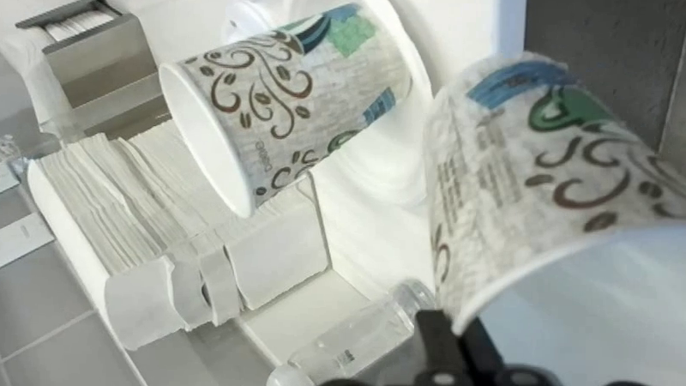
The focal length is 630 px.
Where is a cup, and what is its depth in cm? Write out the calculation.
Pixel: (277, 94)
Opposite edges: (247, 38), (331, 152)
Apparent span = sqrt((331 - 247)^2 + (152 - 38)^2) = 142 px
Actual span ≈ 6.9 cm
Depth = focal length * actual span / apparent span = 630 * 6.9 / 142 = 30.6 cm
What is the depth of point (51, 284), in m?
0.662
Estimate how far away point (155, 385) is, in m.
0.545
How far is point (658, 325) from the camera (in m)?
0.188
